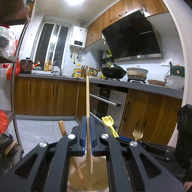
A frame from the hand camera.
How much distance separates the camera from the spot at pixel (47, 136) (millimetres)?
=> 982 mm
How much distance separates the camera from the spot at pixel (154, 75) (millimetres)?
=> 947 mm
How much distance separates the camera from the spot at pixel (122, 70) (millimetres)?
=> 1087 mm
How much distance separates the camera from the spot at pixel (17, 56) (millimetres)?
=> 447 mm
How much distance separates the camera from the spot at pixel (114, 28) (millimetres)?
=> 1050 mm
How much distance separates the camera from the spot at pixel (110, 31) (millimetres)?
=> 1141 mm
